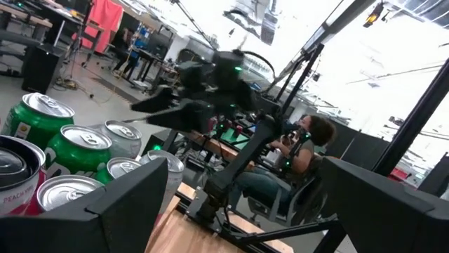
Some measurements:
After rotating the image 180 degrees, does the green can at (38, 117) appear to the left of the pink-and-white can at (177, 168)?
no

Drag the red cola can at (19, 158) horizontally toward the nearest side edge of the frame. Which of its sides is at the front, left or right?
left

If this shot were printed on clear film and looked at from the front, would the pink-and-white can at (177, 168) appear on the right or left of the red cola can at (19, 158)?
right

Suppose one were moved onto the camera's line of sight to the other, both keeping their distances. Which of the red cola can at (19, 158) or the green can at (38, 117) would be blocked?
the green can

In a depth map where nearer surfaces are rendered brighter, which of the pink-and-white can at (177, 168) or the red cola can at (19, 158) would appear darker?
the pink-and-white can

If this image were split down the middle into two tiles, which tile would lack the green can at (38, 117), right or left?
right

